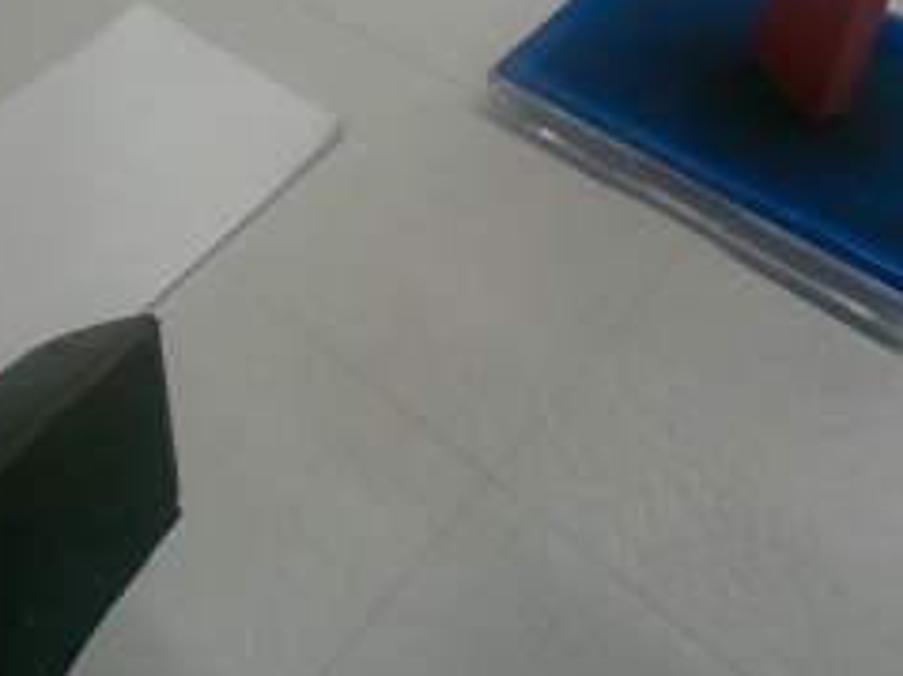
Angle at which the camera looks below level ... 60 deg
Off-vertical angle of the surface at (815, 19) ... 0 deg
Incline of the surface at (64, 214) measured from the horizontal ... 0 deg
